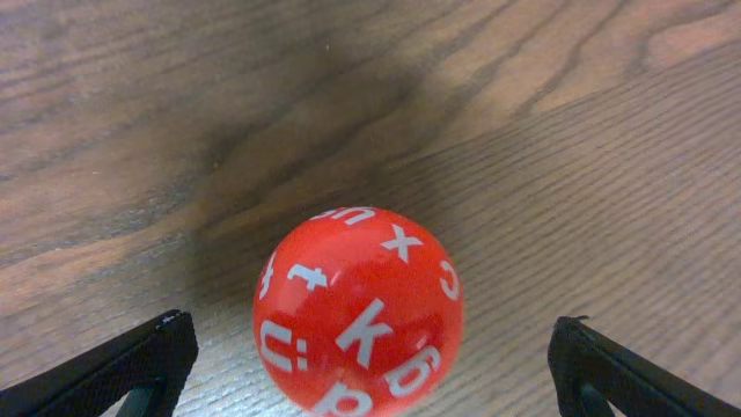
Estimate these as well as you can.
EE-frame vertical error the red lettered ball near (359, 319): up 1 centimeter
